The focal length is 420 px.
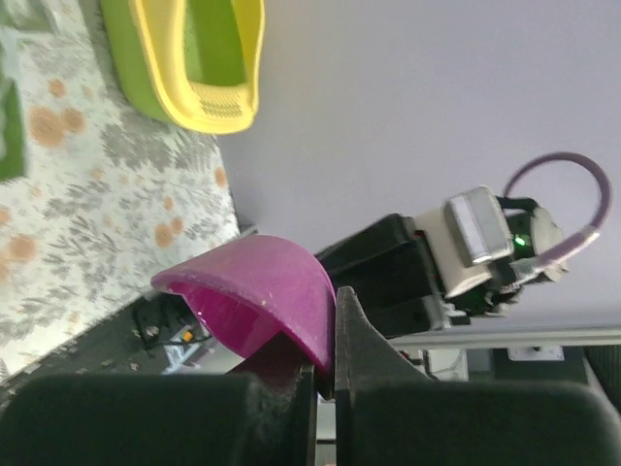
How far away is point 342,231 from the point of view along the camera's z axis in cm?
90.2

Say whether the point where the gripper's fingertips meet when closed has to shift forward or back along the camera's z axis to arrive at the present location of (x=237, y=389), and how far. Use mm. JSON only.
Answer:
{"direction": "back", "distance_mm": 116}

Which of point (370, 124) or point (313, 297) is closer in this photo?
point (313, 297)

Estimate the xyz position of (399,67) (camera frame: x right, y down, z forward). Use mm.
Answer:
(166, -309, 770)

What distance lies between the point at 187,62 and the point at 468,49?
50.3 centimetres

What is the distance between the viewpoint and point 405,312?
269 mm

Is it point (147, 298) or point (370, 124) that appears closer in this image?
point (147, 298)

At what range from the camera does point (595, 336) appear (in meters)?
0.77

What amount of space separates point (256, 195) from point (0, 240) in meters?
0.55

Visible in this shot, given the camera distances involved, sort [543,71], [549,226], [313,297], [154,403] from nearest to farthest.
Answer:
[154,403], [313,297], [549,226], [543,71]

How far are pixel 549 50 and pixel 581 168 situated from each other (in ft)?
0.69

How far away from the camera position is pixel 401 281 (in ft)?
0.91

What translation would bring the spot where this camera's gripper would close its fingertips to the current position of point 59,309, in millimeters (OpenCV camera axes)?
(-287, 65, 331)

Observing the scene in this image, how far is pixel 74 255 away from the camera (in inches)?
19.90

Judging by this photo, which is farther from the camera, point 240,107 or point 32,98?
point 240,107

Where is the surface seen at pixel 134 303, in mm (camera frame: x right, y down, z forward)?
(-241, 97, 585)

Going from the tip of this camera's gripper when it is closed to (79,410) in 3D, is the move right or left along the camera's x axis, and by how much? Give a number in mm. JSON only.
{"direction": "left", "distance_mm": 24}

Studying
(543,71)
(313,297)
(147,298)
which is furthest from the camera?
(543,71)

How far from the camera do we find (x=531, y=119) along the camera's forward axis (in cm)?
72.3

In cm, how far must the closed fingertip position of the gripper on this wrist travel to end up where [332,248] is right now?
14.3

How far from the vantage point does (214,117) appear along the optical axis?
65.5 centimetres

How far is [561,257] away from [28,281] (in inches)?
19.76

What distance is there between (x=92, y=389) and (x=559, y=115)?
0.84 meters

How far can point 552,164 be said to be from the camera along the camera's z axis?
72.6 centimetres

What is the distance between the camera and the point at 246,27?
0.76 meters

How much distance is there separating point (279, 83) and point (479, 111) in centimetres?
39.1

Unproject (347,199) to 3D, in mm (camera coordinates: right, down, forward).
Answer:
(80, -70, 877)
